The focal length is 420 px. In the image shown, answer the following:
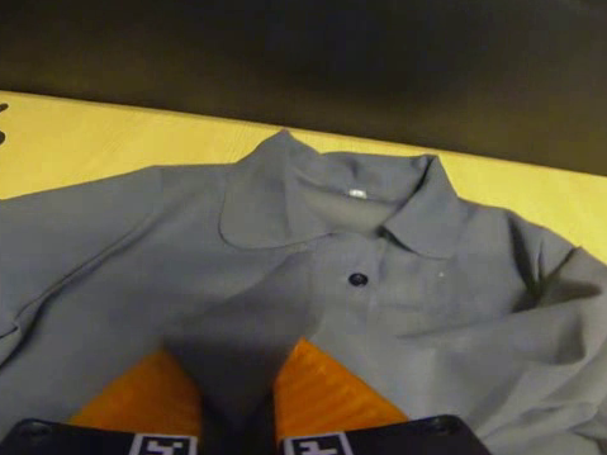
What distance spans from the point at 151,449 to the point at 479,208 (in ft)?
1.210

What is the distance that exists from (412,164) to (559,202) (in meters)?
0.200

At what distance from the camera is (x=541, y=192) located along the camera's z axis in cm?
42.7

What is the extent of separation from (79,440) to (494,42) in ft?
1.427

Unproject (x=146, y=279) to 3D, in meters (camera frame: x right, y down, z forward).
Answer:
(-0.106, 0.044, 0.264)

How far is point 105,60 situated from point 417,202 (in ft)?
1.213

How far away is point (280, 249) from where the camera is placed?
307 millimetres

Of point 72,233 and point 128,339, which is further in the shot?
point 72,233

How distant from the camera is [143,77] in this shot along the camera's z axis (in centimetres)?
39.6

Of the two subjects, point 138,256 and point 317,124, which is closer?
point 138,256

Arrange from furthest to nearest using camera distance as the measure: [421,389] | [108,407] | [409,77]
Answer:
[409,77] → [421,389] → [108,407]

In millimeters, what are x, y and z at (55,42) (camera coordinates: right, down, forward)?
(-272, -225, 341)

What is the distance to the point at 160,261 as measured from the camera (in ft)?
0.910

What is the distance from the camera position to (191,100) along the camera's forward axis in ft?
1.393

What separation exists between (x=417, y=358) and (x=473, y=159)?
316 mm

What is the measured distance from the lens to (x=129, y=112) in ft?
1.445

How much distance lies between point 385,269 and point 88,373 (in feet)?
0.727

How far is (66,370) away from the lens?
193mm

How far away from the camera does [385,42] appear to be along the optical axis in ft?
1.118

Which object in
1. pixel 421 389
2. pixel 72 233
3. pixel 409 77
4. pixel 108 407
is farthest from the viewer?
pixel 409 77

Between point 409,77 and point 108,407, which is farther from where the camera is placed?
point 409,77

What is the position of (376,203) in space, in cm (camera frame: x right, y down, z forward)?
(6.7, -2.3, 36.6)

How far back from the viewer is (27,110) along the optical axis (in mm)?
411
